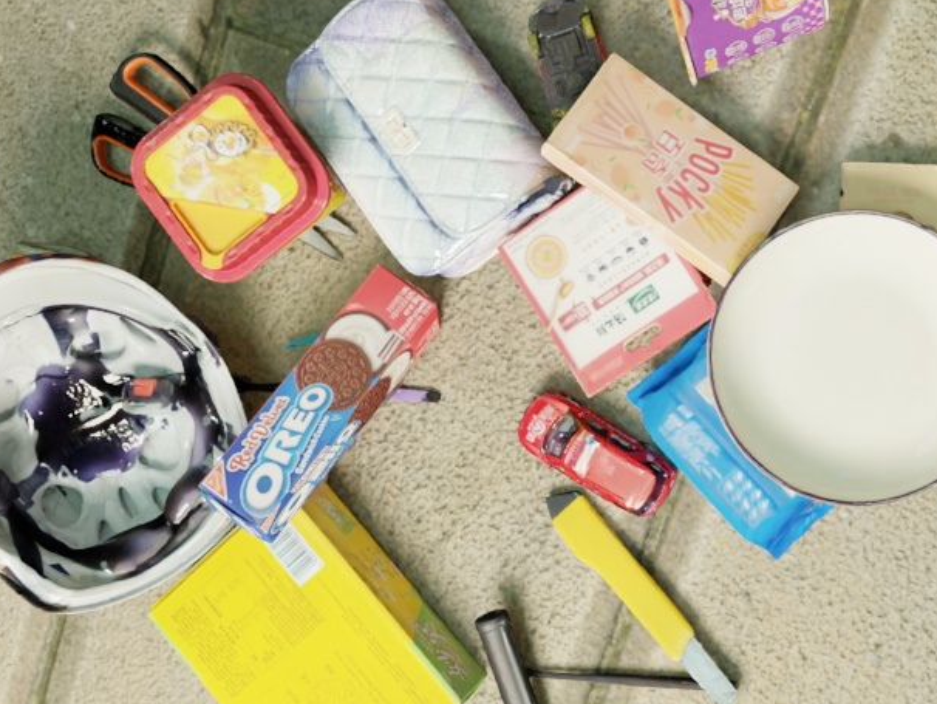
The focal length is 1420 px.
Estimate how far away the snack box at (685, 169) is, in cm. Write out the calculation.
Opposite edges: (575, 102), (763, 239)
Real span across the line of sight ≈ 15.7 cm
Span in pixels = √((763 − 575)² + (239 − 102)²) = 233 px
Depth = focal length × real span ÷ span in pixels = 1420 × 15.7 ÷ 233 = 95.7 cm
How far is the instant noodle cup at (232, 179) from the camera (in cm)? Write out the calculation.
Opposite edges: (170, 108), (274, 255)
Real span across the line of sight ≈ 12.7 cm
Span in pixels = √((274 − 170)² + (255 − 108)²) = 180 px
Depth = focal length × real span ÷ span in pixels = 1420 × 12.7 ÷ 180 = 100.2 cm
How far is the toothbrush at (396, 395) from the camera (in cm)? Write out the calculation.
Opposite edges: (236, 386), (441, 395)
Real span across the line of sight ≈ 15.7 cm
Span in pixels = √((441 − 236)² + (395 − 386)²) = 205 px
Depth = focal length × real span ÷ span in pixels = 1420 × 15.7 ÷ 205 = 108.8 cm
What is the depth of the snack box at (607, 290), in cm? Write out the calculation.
Opposite edges: (556, 203), (657, 356)
Real span across the line of sight ≈ 12.9 cm
Span in pixels = √((657 − 556)² + (356 − 203)²) = 183 px
Depth = focal length × real span ÷ span in pixels = 1420 × 12.9 ÷ 183 = 100.1 cm
